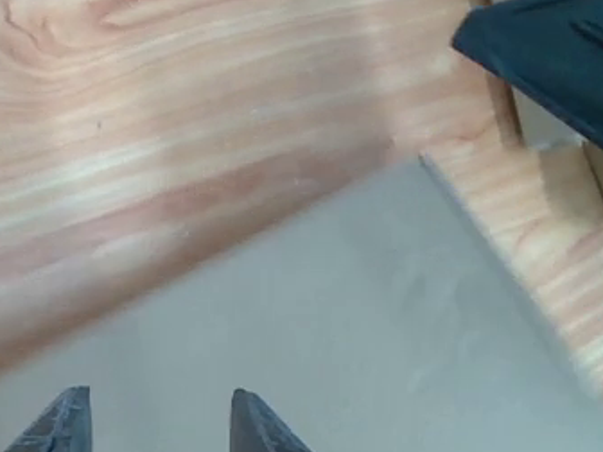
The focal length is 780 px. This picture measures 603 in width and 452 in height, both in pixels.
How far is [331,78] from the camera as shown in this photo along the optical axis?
43.1cm

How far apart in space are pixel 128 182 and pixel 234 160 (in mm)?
58

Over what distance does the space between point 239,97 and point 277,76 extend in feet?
0.085

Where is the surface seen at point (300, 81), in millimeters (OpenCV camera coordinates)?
(-2, -74, 420)

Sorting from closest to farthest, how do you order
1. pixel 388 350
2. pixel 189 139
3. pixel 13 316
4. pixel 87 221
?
pixel 13 316, pixel 87 221, pixel 189 139, pixel 388 350

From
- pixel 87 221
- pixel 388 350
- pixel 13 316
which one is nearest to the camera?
pixel 13 316

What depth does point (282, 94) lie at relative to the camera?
41.3cm

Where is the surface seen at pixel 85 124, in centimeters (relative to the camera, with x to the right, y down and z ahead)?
(-9.9, -4.7, 35.2)

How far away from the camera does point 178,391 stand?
35.4 centimetres

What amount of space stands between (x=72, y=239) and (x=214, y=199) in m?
0.075

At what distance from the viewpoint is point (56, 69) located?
34.9 centimetres

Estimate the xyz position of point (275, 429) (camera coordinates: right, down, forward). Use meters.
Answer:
(-0.004, 0.031, 0.118)

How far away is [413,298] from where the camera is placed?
42.7 cm

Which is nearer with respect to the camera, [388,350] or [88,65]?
[88,65]

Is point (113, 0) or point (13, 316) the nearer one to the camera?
point (13, 316)

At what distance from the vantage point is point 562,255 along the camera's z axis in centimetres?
50.7

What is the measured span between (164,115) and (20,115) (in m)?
0.070

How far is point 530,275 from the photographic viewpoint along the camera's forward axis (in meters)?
0.491

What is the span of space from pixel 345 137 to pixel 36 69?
16.7 cm

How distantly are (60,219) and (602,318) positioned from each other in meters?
0.349

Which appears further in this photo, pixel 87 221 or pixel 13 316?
pixel 87 221

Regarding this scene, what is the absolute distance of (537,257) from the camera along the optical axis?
496 mm

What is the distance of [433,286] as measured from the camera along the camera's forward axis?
17.11 inches
